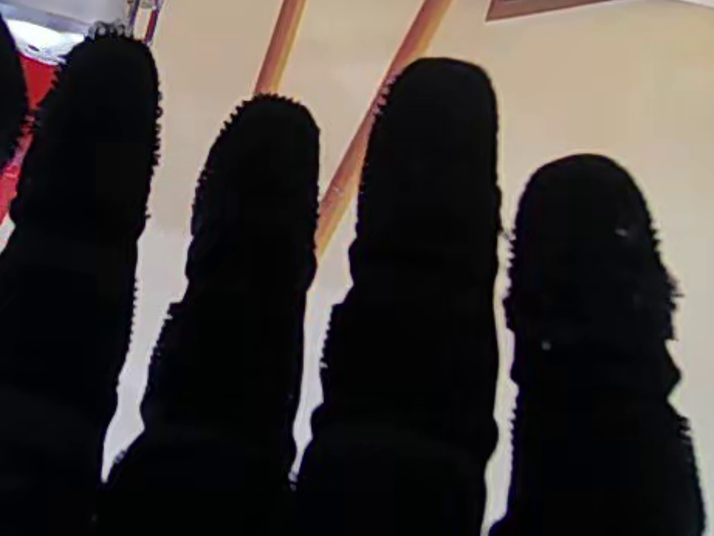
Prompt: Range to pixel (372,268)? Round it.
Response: The depth is 12 cm.

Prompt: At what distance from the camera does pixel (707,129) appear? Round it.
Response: Approximately 40 cm.

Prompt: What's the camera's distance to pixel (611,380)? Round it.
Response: Roughly 12 cm.

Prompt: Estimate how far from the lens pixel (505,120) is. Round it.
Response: That's 41 cm.

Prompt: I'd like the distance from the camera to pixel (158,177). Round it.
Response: About 43 cm from the camera.

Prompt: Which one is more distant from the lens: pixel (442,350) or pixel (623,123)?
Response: Looks like pixel (623,123).

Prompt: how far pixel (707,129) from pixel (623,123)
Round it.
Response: Somewhere around 3 cm.

